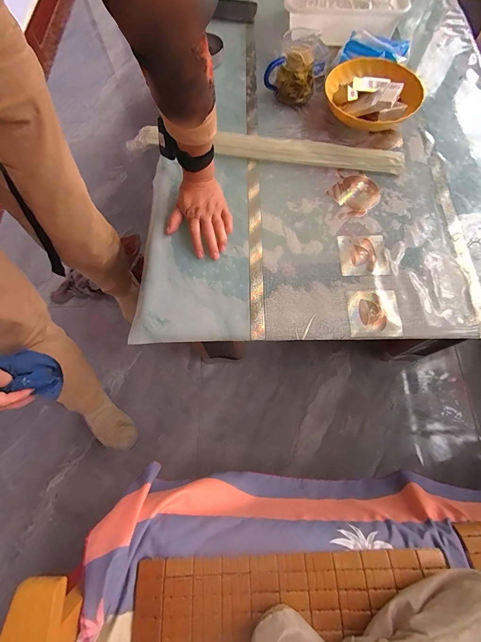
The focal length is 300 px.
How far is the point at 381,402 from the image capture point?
35.19 inches

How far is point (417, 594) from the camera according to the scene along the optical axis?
0.397 metres

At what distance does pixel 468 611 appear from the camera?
36.1 cm

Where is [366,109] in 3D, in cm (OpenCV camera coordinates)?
(25.3, -42.2, 59.4)

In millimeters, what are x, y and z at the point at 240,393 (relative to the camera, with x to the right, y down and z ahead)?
(-1, 220, 904)

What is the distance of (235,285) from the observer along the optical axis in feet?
1.709

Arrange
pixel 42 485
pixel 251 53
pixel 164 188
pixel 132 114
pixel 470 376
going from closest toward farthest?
pixel 164 188, pixel 251 53, pixel 42 485, pixel 470 376, pixel 132 114

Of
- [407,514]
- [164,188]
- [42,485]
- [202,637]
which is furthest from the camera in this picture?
[42,485]

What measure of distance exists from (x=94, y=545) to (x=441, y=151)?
0.948 m

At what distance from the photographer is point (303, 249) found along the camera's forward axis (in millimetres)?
543

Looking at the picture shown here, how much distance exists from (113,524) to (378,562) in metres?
0.404

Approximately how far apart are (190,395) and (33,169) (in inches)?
26.22

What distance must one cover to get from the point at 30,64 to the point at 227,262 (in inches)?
15.24

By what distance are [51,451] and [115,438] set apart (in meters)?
0.238

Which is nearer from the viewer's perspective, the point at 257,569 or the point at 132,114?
the point at 257,569

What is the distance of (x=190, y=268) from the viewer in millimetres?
534

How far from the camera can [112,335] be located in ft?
3.376

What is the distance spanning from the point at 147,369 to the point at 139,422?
0.516 ft

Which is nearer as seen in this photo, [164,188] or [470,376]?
[164,188]

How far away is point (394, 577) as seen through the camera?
0.428 meters

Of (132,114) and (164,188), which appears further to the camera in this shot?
(132,114)

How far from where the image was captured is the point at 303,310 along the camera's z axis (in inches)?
19.73

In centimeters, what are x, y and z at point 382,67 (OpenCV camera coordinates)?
(30.4, -54.2, 63.7)
